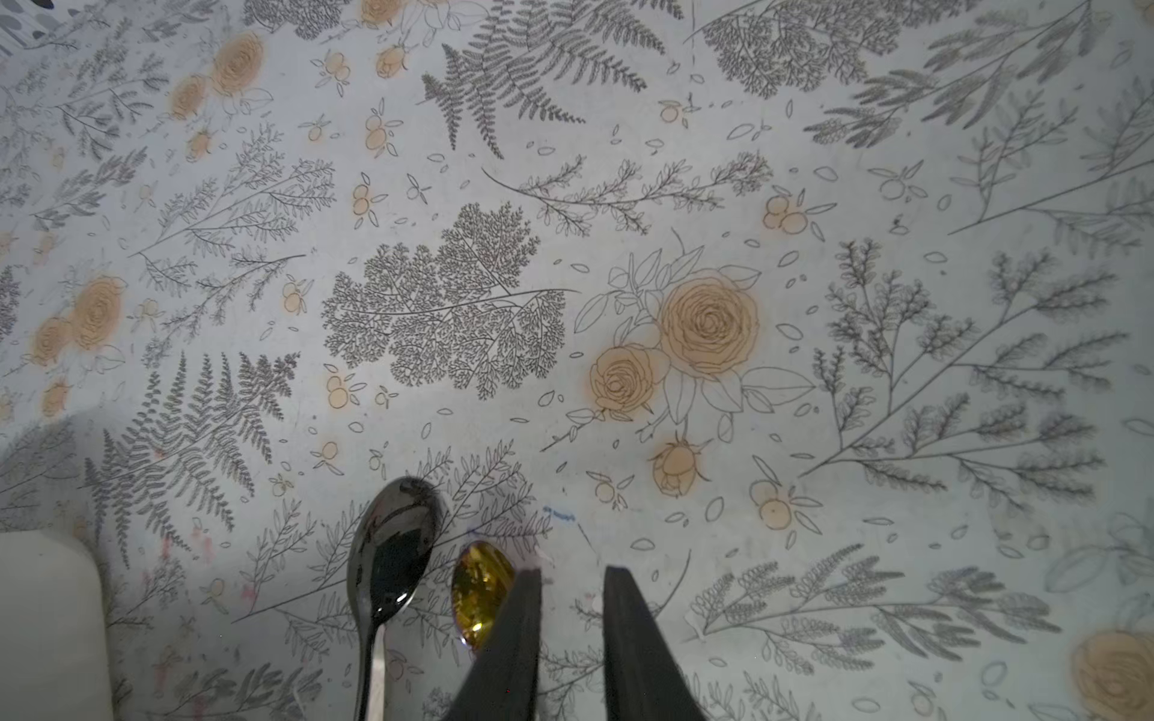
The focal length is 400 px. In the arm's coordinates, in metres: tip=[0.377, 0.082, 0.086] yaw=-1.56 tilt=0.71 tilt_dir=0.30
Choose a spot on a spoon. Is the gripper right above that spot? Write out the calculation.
Spoon: pixel (398, 529)
Spot straight below the gripper: (615, 535)
Error right in the image ≈ -0.090 m
Error up in the image ≈ 0.000 m
Image right, in the arm's axes = (cos(yaw), sin(yaw)) = (cos(-1.56), sin(-1.56)) = (0.011, -1.000)
Image up, in the arm's axes = (-sin(yaw), cos(yaw)) = (1.000, 0.011)
Move = error right × image right + error up × image up = -0.090 × (0.011, -1.000) + 0.000 × (1.000, 0.011) = (-0.001, 0.090) m
Goal = tip + move = (0.377, 0.082) + (-0.001, 0.090) = (0.376, 0.172) m
Length of the move = √((-0.001)² + 0.090²) = 0.090 m
Lined up (within 0.02 m)? 0.090 ≥ 0.02, so no
